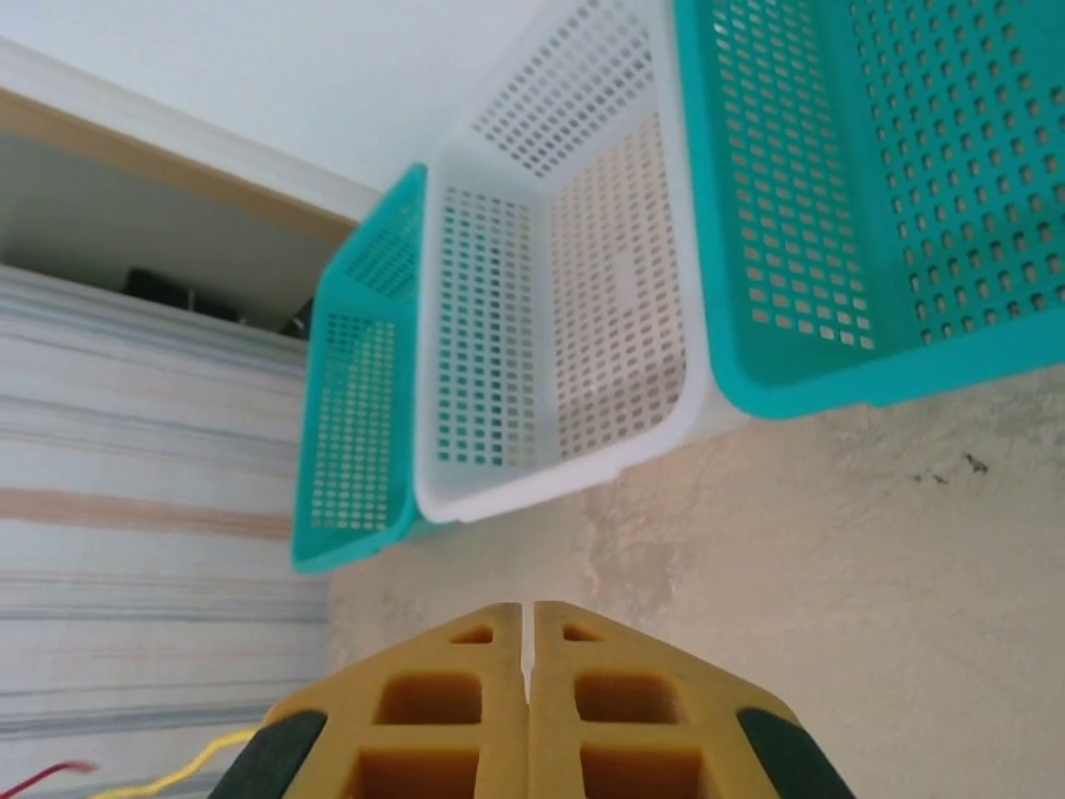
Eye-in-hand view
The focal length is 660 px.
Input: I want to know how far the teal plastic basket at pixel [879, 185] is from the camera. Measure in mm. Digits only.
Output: 344
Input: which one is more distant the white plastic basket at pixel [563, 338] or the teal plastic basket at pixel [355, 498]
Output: teal plastic basket
